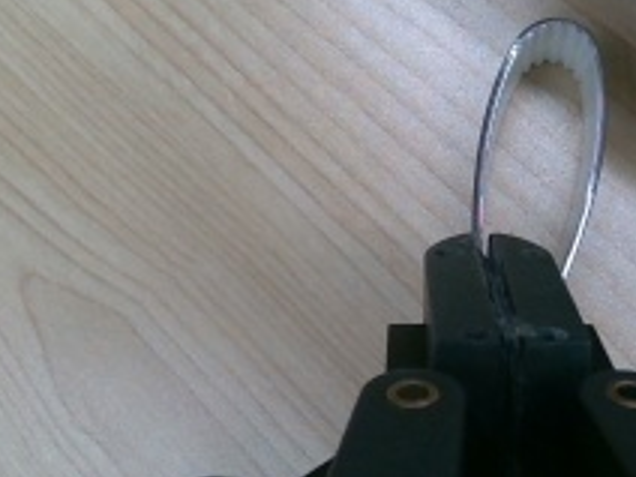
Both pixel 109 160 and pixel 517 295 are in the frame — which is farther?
pixel 109 160

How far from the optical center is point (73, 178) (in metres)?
0.148

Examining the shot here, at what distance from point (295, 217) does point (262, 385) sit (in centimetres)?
3.4

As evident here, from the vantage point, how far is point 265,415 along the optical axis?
130mm

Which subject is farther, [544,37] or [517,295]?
[544,37]

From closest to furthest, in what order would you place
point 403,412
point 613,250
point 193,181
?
point 403,412
point 613,250
point 193,181

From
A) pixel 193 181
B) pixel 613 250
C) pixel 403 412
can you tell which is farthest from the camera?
pixel 193 181

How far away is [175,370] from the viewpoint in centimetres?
13.6

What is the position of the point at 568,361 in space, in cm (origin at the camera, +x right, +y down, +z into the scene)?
(3.0, 1.5, 7.4)

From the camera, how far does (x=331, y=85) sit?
13.5 centimetres

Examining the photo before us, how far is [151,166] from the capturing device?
143 mm

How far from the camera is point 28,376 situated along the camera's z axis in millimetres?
145

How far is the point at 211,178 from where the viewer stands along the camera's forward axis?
139 mm

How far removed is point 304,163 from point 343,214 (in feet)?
0.044

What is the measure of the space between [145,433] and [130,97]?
6.9cm

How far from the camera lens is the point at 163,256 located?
140mm

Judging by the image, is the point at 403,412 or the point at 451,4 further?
the point at 451,4

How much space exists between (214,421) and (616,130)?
97mm

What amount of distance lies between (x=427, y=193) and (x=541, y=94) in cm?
2.9

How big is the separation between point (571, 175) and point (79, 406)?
109 millimetres

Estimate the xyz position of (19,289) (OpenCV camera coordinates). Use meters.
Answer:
(-0.061, 0.011, 0.148)

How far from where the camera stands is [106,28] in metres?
0.150

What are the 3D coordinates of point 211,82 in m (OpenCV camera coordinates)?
(-0.021, -0.032, 0.142)
